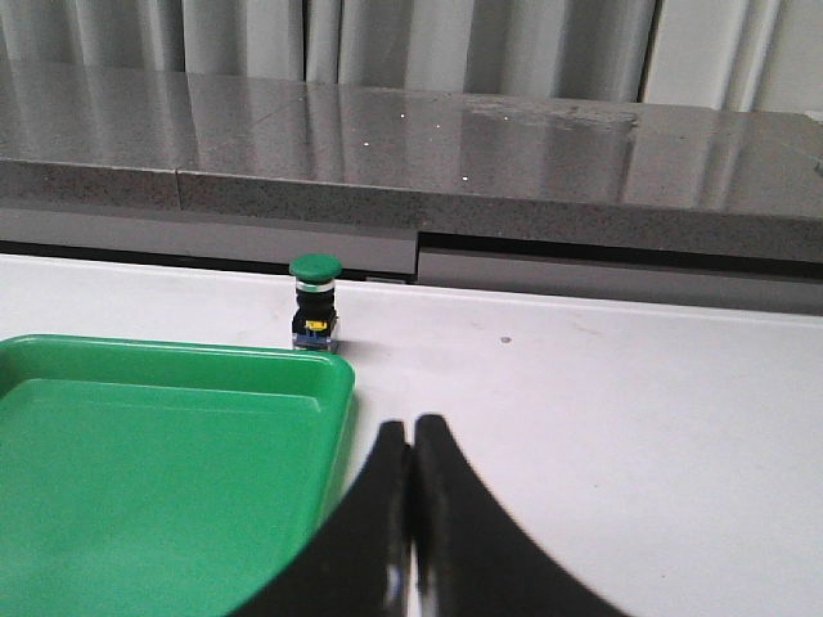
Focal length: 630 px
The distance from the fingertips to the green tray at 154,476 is 11.9 in.
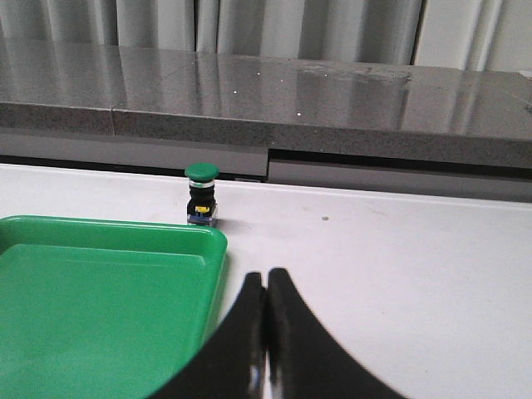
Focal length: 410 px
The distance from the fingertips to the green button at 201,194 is 13.8 in.
